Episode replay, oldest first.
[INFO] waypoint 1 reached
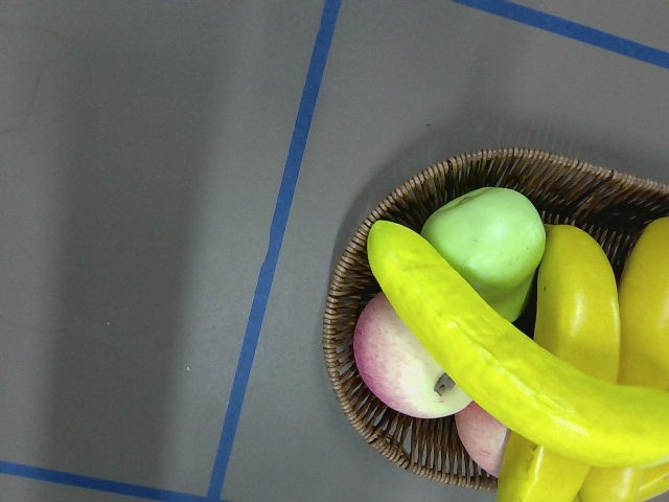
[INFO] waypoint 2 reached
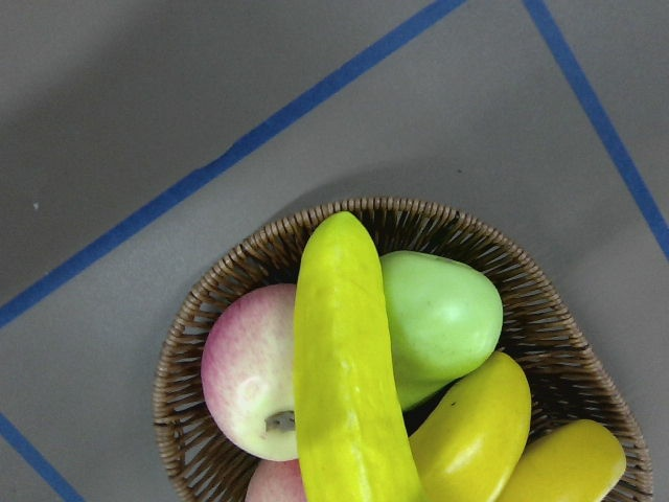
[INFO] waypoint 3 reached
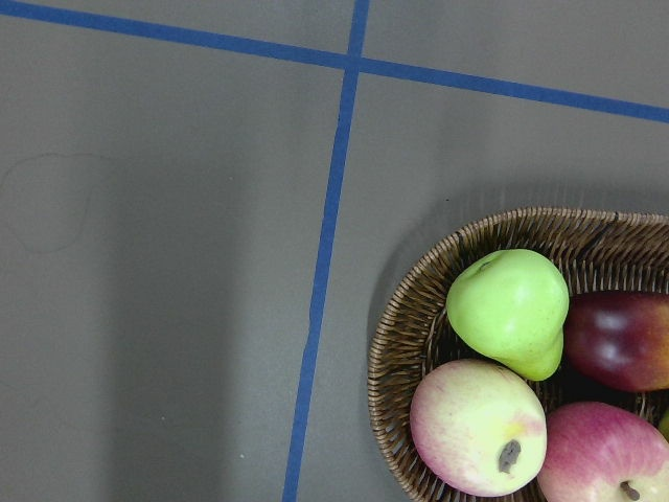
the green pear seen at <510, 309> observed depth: 27.9 cm
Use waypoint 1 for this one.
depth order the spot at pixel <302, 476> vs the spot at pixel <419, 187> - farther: the spot at pixel <302, 476>
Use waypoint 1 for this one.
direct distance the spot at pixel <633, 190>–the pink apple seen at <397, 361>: 18.6 cm
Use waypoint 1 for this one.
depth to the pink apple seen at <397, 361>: 27.4 cm
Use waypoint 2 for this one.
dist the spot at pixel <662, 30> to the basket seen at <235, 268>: 26.9 cm
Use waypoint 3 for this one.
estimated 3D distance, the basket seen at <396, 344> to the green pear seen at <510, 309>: 8.0 cm
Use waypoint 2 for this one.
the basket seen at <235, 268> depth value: 24.5 cm
